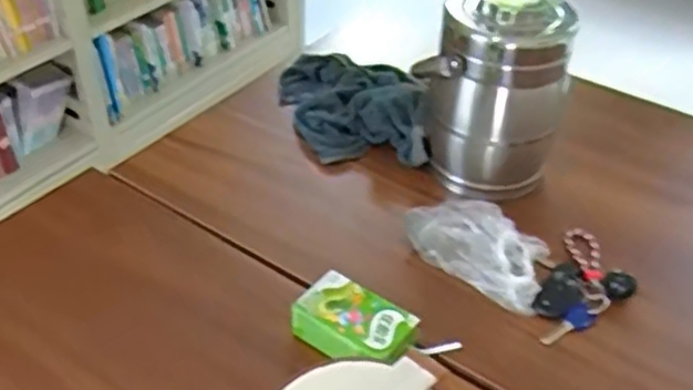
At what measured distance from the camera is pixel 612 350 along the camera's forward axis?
74.0 centimetres

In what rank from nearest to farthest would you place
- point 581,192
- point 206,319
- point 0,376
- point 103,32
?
point 0,376
point 206,319
point 581,192
point 103,32

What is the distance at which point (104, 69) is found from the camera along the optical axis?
1.995m

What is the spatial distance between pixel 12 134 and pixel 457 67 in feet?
4.753

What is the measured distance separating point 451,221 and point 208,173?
1.067 feet

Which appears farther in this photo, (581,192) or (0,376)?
(581,192)

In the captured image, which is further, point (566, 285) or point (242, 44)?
point (242, 44)

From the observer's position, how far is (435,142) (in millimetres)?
910

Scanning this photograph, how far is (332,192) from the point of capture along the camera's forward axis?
0.927 m

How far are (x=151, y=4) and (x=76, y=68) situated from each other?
28.0 cm

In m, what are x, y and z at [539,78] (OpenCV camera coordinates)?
(0.209, -0.126, 0.797)

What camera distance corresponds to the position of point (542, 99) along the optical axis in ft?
2.741

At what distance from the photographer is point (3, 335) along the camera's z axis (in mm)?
724

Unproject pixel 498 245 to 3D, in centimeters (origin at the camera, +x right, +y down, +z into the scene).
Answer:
(16.1, 5.3, 77.8)

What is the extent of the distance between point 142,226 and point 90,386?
8.43 inches

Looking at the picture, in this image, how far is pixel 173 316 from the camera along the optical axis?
0.769m

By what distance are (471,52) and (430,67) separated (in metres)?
0.056

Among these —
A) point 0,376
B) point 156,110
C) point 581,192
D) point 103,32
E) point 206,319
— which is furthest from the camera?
point 156,110

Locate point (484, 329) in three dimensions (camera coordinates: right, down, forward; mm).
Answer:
(136, 133, 728)

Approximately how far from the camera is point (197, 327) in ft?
2.484

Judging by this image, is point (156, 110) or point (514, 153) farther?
point (156, 110)

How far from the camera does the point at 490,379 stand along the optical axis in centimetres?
67.7

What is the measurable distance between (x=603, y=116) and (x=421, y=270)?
19.41 inches
